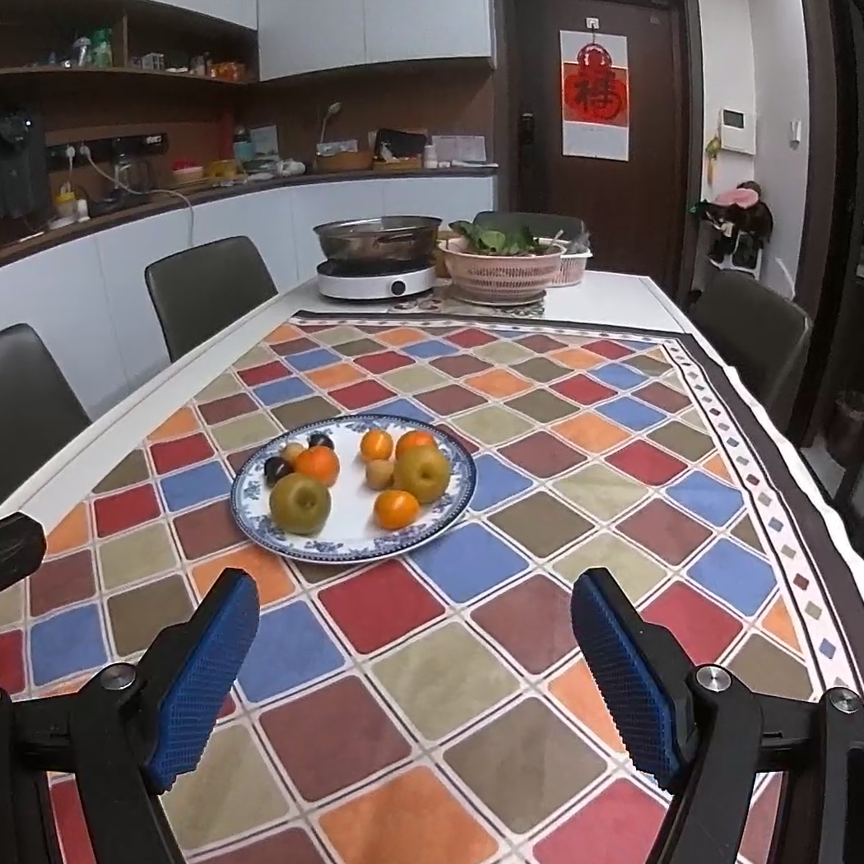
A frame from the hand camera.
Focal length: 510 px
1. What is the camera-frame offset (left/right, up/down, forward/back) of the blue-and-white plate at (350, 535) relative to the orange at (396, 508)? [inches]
1.4 inches to the left / 0.9 inches down / 0.1 inches forward
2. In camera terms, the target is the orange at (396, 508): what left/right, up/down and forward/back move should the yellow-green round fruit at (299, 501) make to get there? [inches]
2.9 inches to the right / 0.3 inches down / 0.5 inches forward
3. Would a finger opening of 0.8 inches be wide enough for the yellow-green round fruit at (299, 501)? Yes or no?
no
